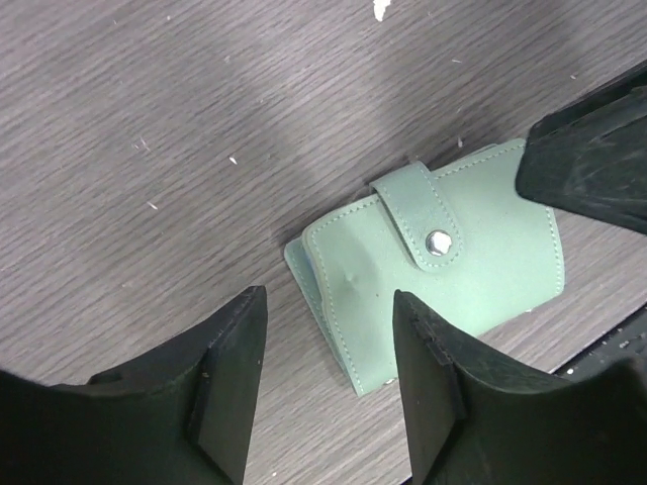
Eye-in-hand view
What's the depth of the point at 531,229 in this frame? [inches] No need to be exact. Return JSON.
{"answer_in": 7}
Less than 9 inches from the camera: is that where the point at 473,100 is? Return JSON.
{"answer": true}
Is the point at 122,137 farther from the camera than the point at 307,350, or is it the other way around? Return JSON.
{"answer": "point at 307,350"}
